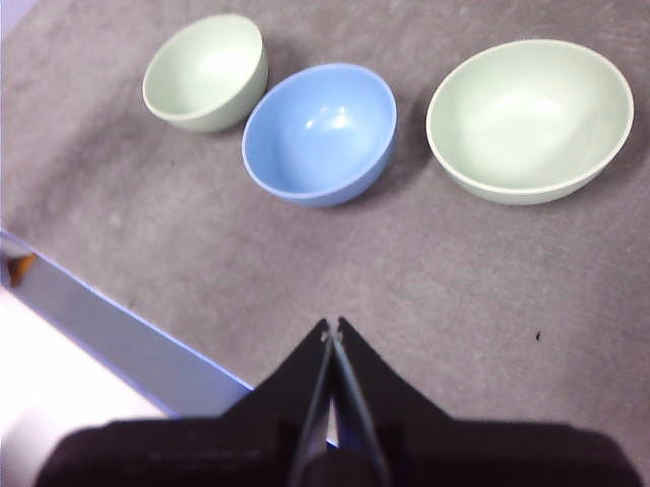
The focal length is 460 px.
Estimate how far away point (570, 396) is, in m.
0.296
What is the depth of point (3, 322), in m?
0.478
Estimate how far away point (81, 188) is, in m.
0.527
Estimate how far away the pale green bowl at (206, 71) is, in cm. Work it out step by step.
Actual size ≈ 13.1 cm
Opposite edges: (144, 73), (267, 73)
Apparent size = 267 - 144 = 123 px
Depth = focal length × actual size / apparent size = 460 × 13.1 / 123 = 49.0 cm
